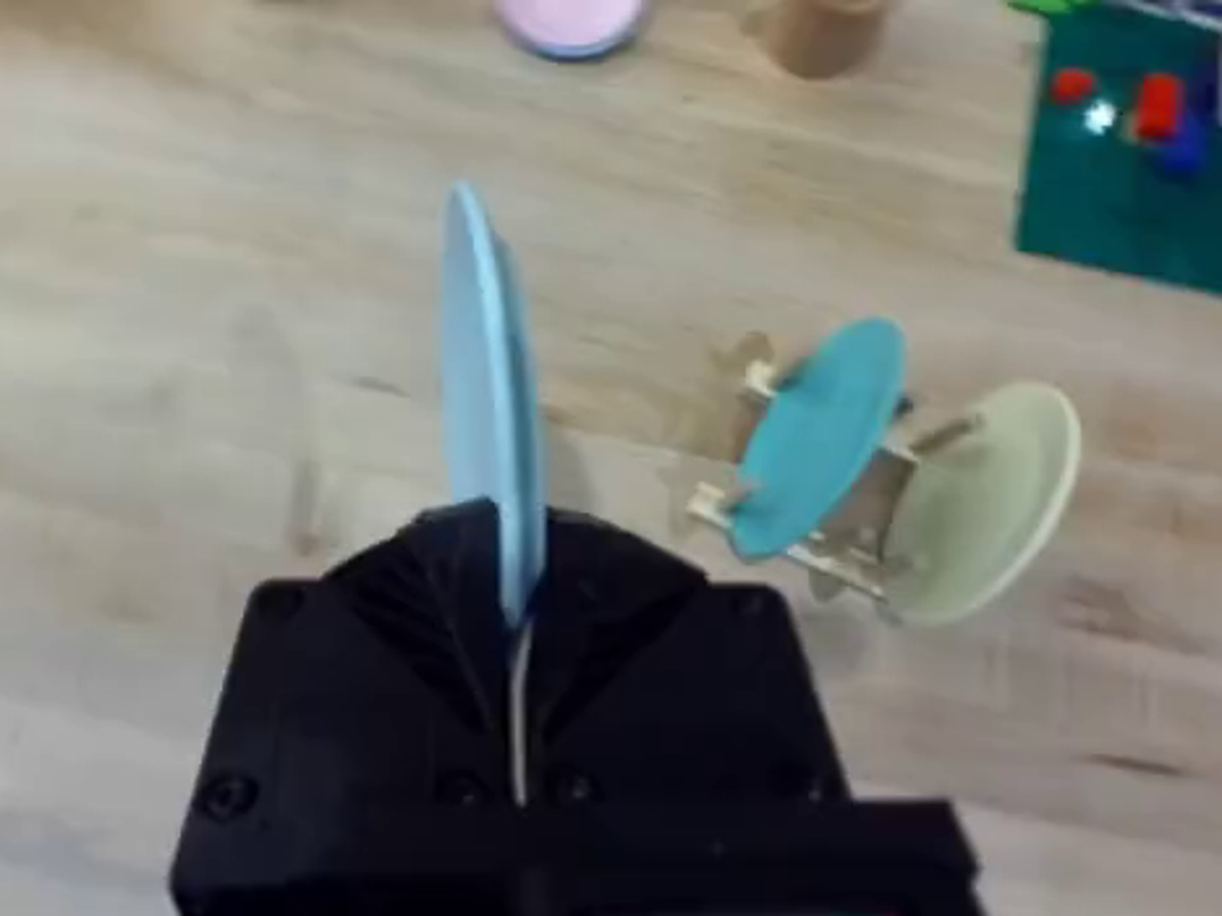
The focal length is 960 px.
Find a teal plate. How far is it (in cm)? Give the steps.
Position in the image: (825, 430)
Edges: (756, 556), (876, 317)
Size in the image = √((876 - 756)² + (556 - 317)²) = 267 px
Physical size ≈ 11.4 cm
Depth = focal length · physical size / size in the image = 960 · 11.4 / 267 = 41.0 cm
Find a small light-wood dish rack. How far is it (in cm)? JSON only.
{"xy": [849, 574], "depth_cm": 45.2}
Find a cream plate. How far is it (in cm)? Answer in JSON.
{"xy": [979, 498], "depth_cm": 40.1}
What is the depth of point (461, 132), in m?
0.509
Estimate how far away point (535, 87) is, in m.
0.515
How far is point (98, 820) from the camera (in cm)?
43.4
